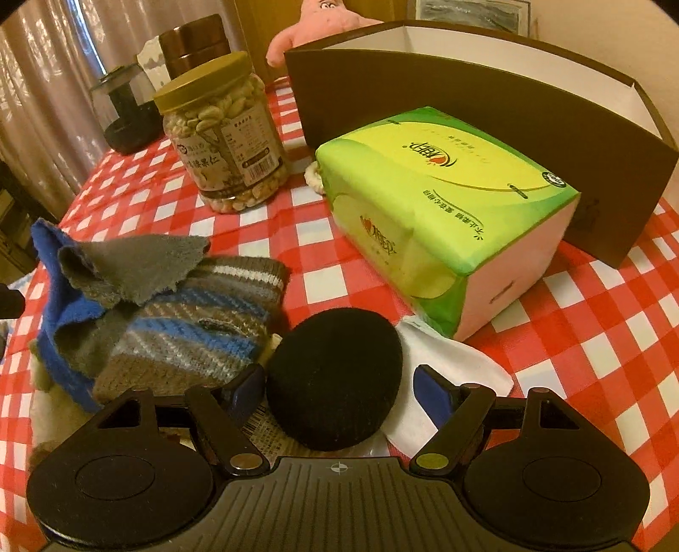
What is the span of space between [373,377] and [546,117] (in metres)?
0.192

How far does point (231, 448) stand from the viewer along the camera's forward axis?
61 millimetres

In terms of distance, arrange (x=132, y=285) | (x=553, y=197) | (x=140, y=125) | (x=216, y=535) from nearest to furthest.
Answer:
(x=216, y=535) → (x=553, y=197) → (x=132, y=285) → (x=140, y=125)

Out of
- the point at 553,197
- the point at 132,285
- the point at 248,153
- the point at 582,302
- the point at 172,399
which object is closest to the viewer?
the point at 172,399

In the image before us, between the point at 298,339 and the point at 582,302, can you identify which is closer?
the point at 298,339

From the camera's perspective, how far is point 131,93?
393mm

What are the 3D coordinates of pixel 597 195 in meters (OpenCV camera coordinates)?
(0.180, -0.069, 0.159)

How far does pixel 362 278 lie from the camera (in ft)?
0.713

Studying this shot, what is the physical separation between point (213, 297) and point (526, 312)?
200 millimetres

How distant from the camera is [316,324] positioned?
5.77 inches

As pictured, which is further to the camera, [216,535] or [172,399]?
[172,399]

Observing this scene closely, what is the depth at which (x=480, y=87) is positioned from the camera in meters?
0.165

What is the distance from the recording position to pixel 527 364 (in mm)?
162

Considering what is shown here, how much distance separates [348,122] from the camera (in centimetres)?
27.1

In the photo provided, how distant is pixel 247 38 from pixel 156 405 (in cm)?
66.2

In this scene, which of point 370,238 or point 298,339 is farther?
point 370,238

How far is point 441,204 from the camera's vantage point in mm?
129

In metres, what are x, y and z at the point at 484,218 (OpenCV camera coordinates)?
(0.061, -0.031, 0.121)

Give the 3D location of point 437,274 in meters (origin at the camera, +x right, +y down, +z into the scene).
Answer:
(0.042, -0.009, 0.132)

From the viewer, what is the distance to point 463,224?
121 millimetres

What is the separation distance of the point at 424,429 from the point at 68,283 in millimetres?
267

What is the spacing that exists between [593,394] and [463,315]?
10.8 centimetres

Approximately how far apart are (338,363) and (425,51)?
0.464 meters
